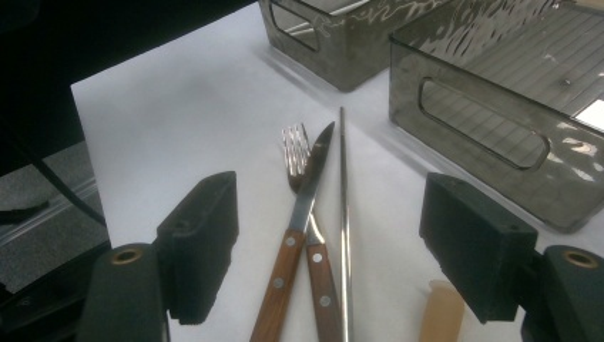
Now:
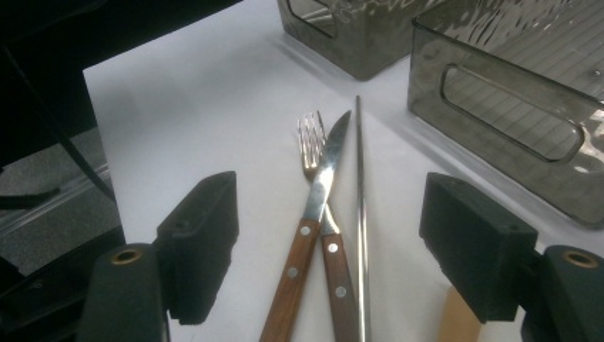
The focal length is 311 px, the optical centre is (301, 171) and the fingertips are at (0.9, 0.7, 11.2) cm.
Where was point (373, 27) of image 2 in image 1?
[355, 41]
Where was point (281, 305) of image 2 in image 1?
[267, 316]
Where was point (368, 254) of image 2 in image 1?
[351, 263]
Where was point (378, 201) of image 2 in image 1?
[361, 210]
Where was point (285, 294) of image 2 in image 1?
[271, 304]
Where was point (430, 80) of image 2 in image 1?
[409, 92]
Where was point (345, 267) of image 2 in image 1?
[329, 276]
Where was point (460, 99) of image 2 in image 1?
[438, 110]
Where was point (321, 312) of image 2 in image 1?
[306, 322]
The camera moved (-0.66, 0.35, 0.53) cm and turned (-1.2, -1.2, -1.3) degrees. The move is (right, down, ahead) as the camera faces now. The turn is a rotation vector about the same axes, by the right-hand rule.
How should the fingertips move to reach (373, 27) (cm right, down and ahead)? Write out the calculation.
Match in image 1: (355, 41)
Lens distortion: small
With the camera's turn undone = (355, 41) rotated by (1.2, 1.2, 1.3) degrees = (365, 34)
Shift in x = 365 - 373 = -8 px, too small to triangulate
Depth: about 25.6 cm
Right of the camera = (x - centre x) * depth / focal length = (373 - 301) * 25.6 / 311 = 5.9 cm
Down from the camera = (y - centre y) * depth / focal length = (27 - 171) * 25.6 / 311 = -11.9 cm
From the fingertips = (right, down, depth) - fingertips = (5.9, -11.9, 25.6) - (0.9, 0.7, 11.2) = (5.0, -12.6, 14.4) cm
Would the fingertips close on that exact spot? no
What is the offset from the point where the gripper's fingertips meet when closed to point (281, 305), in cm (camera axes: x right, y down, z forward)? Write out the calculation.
Match in image 1: (267, 316)
Lens distortion: small, but the parallax is too slight for a reliable depth
Depth: about 17.1 cm
Right of the camera = (x - centre x) * depth / focal length = (281 - 301) * 17.1 / 311 = -1.1 cm
Down from the camera = (y - centre y) * depth / focal length = (305 - 171) * 17.1 / 311 = 7.4 cm
From the fingertips = (right, down, depth) - fingertips = (-1.1, 7.4, 17.1) - (0.9, 0.7, 11.2) = (-2.0, 6.7, 5.9) cm
Would the fingertips close on that exact spot? no
